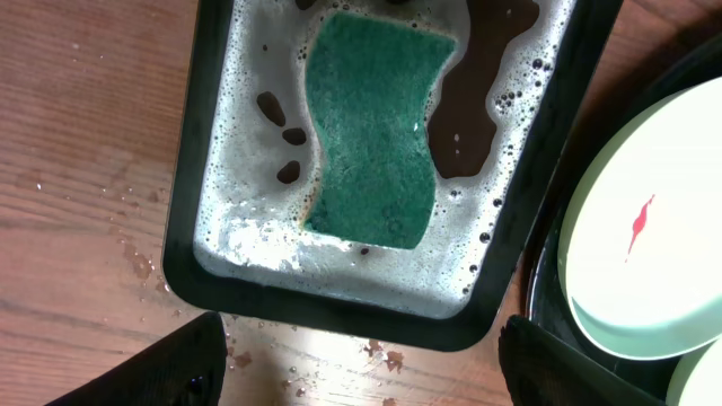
(1) Estimate the true distance between the surface at (x=425, y=81) and the surface at (x=369, y=271). In meters, please.
Solution: about 0.120 m
(2) What distance separates the sponge from the camera? In meters, please. (Use skip if it's out of view.)
Solution: about 0.210 m
(3) Less than 0.09 m between the lens and the surface at (x=9, y=206)?
Solution: nope
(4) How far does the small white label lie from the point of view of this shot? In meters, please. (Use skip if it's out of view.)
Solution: skip
